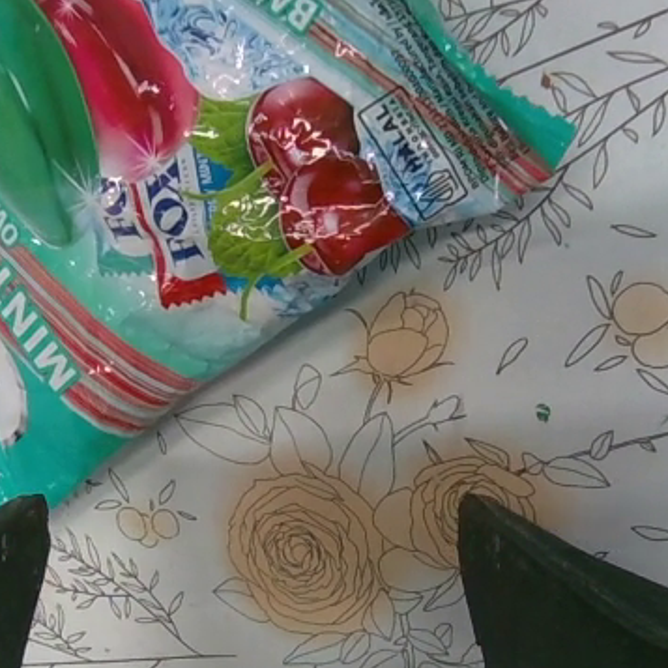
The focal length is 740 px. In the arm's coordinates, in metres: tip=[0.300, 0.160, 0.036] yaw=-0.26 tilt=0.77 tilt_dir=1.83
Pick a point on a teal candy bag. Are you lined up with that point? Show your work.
Teal candy bag: pixel (133, 163)
Going straight down, the gripper lands at: (297, 481)
Gap right in the image ≈ -0.020 m
Gap up in the image ≈ 0.068 m
Image right, in the arm's axes = (cos(yaw), sin(yaw)) = (cos(-0.26), sin(-0.26)) = (0.966, -0.257)
Image up, in the arm's axes = (-sin(yaw), cos(yaw)) = (0.257, 0.966)
Move = gap right * image right + gap up * image up = -0.020 * (0.966, -0.257) + 0.068 * (0.257, 0.966) = (-0.002, 0.071) m
Goal = tip + move = (0.300, 0.160) + (-0.002, 0.071) = (0.298, 0.231) m
Length of the move = sqrt((-0.002)^2 + 0.071^2) = 0.071 m
Lined up (within 0.02 m)? 0.071 >= 0.02, so no
